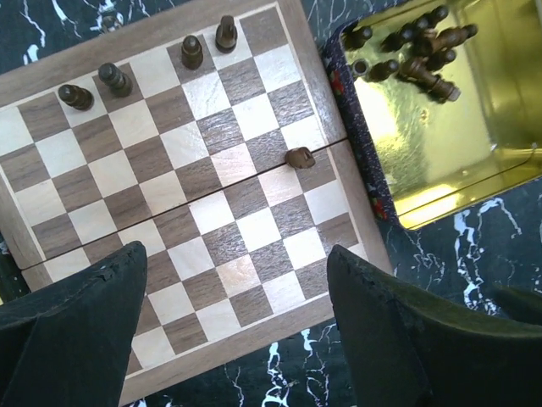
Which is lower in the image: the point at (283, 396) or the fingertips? the point at (283, 396)
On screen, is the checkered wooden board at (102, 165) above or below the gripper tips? above
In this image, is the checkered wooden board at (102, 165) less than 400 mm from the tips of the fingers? yes
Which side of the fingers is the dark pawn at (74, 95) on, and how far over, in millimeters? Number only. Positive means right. -112
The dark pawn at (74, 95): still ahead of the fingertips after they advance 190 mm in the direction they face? no
